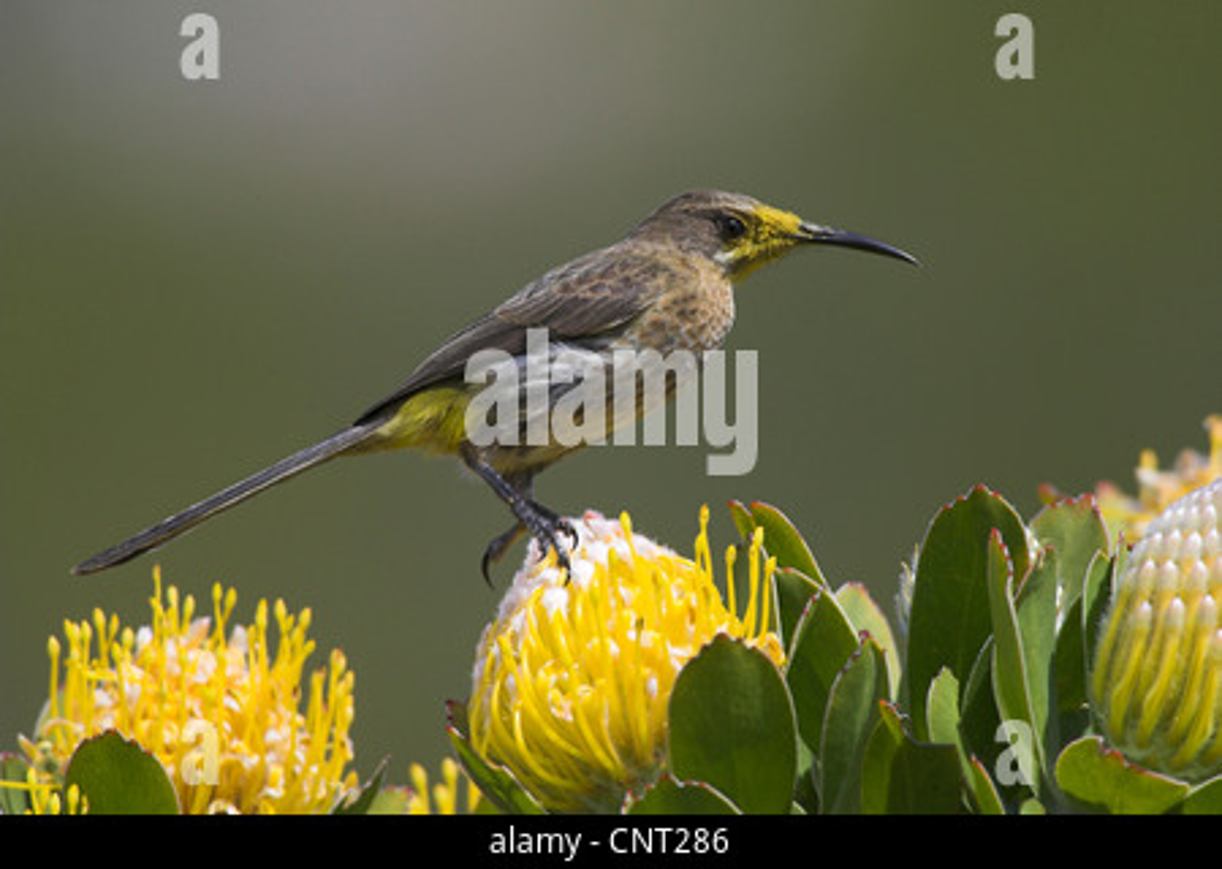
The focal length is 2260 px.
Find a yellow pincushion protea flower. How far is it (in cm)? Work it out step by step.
Location: (205, 704)
Endpoints: (52, 672), (348, 740)
Span in pixels = √((348 - 52)² + (740 - 672)²) = 304 px
True span ≈ 8.7 cm
Depth = focal length · true span / span in pixels = 2260 · 8.7 / 304 = 64.7 cm
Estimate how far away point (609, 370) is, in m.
0.887
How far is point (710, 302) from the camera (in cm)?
94.5
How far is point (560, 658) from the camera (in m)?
0.603
